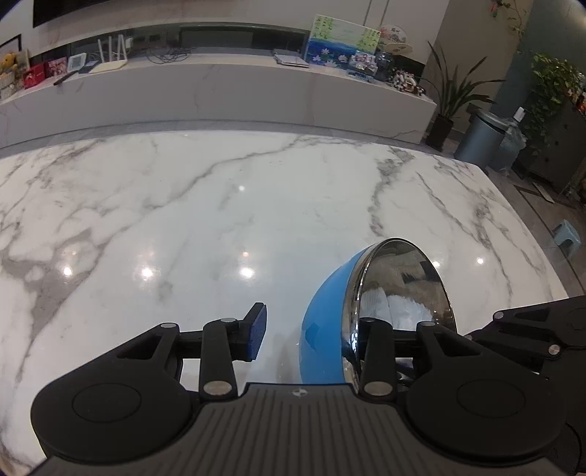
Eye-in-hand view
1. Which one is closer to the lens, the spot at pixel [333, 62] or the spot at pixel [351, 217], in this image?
Comparing the spot at pixel [333, 62] with the spot at pixel [351, 217], the nearer to the camera is the spot at pixel [351, 217].
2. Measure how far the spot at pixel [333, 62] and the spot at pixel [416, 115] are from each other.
The spot at pixel [416, 115] lies at a distance from the spot at pixel [333, 62] of about 56.5 centimetres.
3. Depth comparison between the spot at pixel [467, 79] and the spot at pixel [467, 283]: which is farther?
For the spot at pixel [467, 79] versus the spot at pixel [467, 283], the deeper object is the spot at pixel [467, 79].
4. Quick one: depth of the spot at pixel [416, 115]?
The depth of the spot at pixel [416, 115] is 136.2 centimetres.
